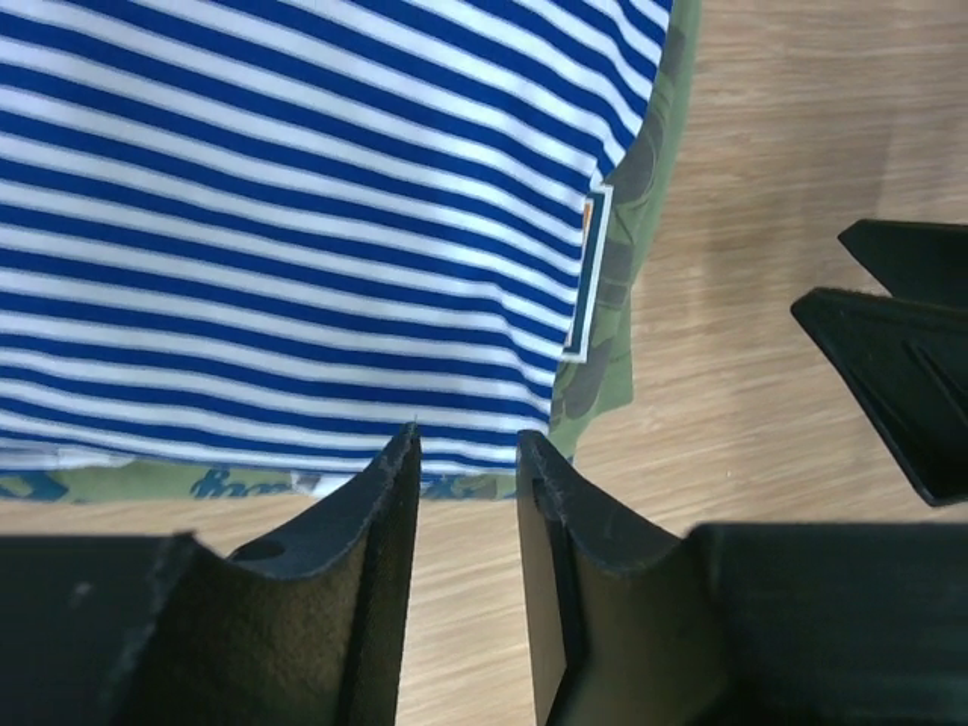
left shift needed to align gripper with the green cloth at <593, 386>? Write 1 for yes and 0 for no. 0
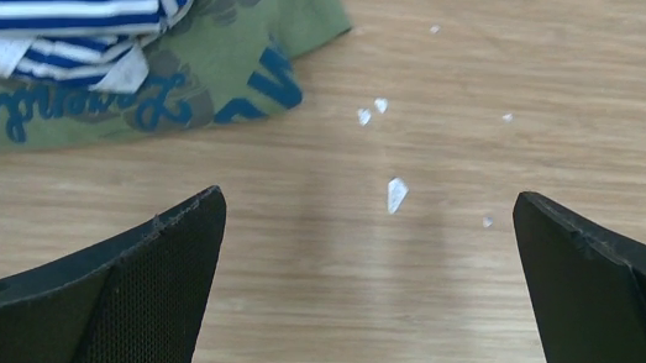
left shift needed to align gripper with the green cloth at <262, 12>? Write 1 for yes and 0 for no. 1
